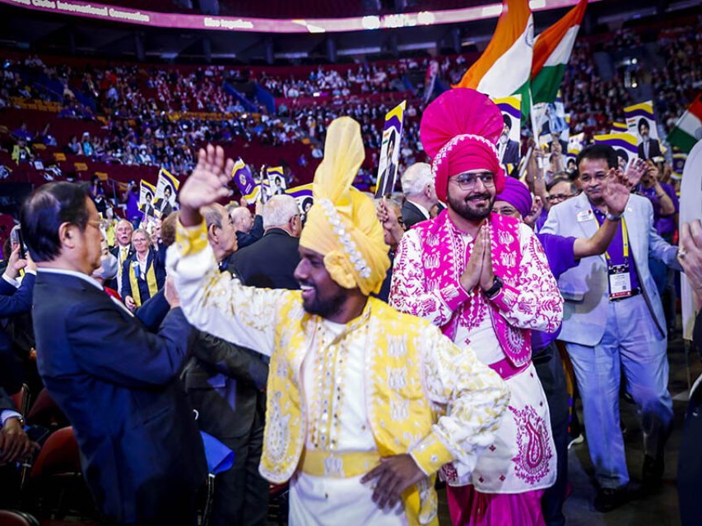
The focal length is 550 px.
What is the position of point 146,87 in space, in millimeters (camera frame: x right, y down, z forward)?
(-9898, -8519, 26399)

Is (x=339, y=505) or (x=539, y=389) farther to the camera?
(x=539, y=389)

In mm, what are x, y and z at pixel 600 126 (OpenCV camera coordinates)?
(10795, -5902, 24057)

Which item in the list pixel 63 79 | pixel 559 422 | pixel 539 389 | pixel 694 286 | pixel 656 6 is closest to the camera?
pixel 694 286

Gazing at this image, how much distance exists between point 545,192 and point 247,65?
3044cm

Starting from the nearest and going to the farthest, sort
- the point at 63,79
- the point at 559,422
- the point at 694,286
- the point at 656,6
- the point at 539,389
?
the point at 694,286 → the point at 539,389 → the point at 559,422 → the point at 63,79 → the point at 656,6

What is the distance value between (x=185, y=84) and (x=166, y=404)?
28.6 m

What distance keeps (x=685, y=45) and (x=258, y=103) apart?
20.8m

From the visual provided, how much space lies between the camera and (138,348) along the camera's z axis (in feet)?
6.22

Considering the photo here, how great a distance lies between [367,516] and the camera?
169cm

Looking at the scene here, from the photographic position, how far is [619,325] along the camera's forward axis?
360cm

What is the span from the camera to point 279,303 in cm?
188

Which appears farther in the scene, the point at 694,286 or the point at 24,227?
the point at 24,227

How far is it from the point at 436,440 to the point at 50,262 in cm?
151

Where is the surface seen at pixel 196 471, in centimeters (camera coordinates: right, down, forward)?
(-62, 84, 219)

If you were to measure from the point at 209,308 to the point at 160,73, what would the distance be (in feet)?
96.2

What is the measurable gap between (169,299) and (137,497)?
0.73m

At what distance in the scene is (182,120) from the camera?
80.3 feet

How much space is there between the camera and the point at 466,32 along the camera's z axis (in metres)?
33.0

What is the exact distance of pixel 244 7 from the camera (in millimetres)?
31925

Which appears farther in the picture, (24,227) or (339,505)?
(24,227)

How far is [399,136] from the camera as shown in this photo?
382 cm

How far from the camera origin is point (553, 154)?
19.7ft
